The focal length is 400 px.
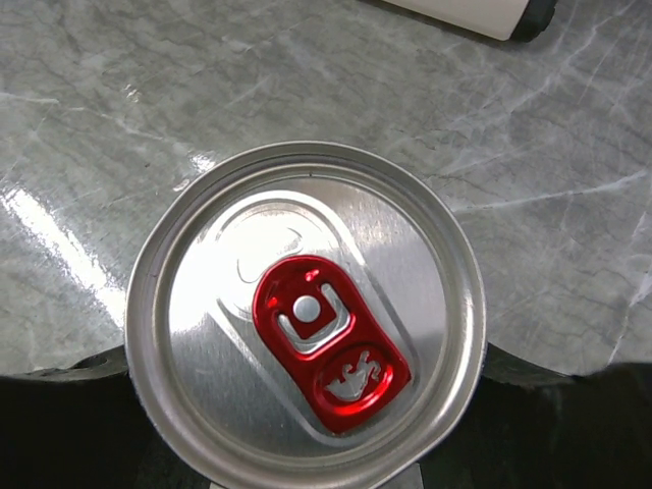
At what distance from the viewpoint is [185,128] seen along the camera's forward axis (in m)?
0.206

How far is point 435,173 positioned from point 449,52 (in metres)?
0.072

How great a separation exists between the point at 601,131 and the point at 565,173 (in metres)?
0.033

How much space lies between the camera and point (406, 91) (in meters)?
0.214

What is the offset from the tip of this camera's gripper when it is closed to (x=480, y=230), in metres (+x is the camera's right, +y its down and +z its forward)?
(0.078, -0.024, 0.049)

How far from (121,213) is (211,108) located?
0.070 m

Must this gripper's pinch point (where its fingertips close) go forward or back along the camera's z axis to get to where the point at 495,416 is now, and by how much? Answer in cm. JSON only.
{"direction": "back", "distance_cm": 11.8}

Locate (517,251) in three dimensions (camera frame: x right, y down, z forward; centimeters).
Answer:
(9.1, 0.4, 19.7)

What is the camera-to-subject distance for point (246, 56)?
216mm

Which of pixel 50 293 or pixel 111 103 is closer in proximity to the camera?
pixel 50 293

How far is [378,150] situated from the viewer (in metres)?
0.206

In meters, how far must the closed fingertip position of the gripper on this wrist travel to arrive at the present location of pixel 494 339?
0.094

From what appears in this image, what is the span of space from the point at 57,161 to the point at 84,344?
0.307 ft

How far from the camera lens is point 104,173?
200 mm

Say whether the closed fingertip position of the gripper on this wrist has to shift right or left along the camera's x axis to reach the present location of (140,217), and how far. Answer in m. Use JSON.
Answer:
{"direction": "left", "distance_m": 0.090}

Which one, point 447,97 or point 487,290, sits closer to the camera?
point 487,290

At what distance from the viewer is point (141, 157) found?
203 mm

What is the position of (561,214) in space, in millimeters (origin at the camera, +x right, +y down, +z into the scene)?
(116, -14, 202)

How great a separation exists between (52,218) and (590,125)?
281 mm

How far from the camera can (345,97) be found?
0.212 m

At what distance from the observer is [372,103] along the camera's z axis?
0.695ft

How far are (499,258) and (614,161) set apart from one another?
8.4 centimetres

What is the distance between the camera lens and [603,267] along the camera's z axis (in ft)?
0.645

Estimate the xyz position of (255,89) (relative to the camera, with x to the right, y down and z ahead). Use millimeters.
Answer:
(-42, -81, 212)
